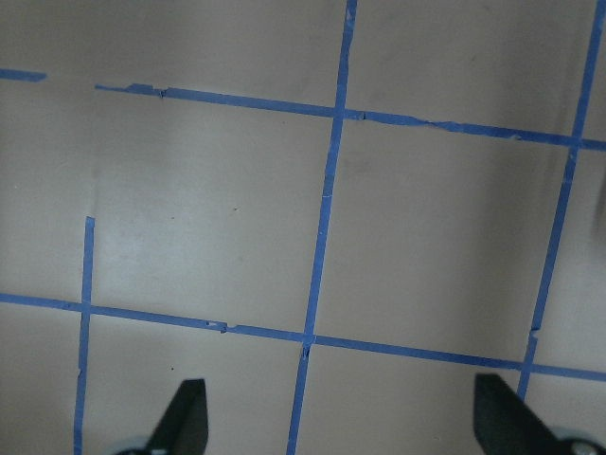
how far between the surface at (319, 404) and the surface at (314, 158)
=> 10.6 inches
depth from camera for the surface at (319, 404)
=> 19.1 inches
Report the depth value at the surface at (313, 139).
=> 17.5 inches
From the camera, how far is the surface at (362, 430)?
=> 19.3 inches
